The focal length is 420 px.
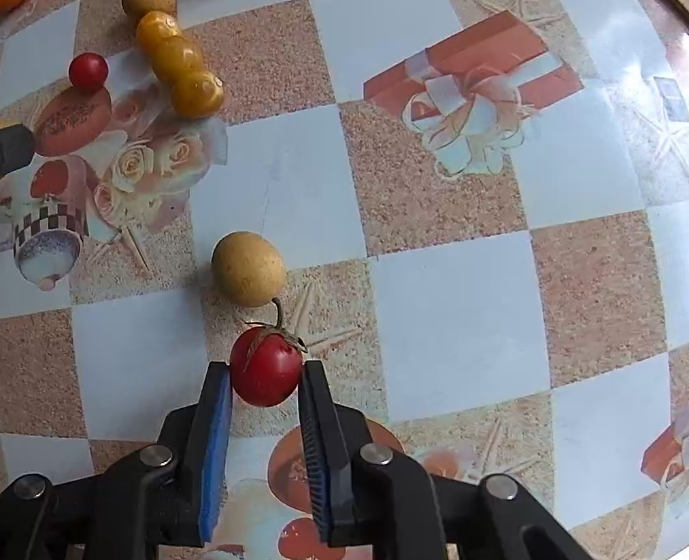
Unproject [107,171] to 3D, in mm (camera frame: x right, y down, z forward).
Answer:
(-106, -50, 164)

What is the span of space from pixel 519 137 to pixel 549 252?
0.159 ft

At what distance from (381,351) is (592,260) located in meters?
0.096

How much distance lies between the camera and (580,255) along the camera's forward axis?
154 millimetres

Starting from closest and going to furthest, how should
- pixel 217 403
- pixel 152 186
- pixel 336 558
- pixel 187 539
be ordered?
pixel 187 539 < pixel 217 403 < pixel 336 558 < pixel 152 186

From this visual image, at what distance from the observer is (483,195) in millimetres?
157

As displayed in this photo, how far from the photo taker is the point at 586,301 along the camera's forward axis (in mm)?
152

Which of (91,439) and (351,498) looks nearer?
(351,498)

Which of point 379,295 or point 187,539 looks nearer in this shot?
point 187,539

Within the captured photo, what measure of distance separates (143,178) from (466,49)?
156mm

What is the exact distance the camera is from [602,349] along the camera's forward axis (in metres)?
0.149

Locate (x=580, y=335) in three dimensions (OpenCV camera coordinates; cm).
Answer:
(9.8, 2.2, 15.1)

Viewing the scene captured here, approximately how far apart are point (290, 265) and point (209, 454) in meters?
0.092

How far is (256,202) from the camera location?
0.525ft

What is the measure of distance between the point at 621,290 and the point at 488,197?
73 millimetres

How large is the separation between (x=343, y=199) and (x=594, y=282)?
4.34 inches

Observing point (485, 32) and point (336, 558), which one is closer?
point (336, 558)

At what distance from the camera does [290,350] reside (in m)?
0.115

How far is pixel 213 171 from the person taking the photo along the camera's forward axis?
16.2 cm

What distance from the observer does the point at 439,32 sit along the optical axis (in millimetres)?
163

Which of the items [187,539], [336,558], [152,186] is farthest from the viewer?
[152,186]

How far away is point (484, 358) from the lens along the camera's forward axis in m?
0.152

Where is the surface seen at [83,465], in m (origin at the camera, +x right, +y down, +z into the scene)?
(-0.117, 0.089, 0.153)
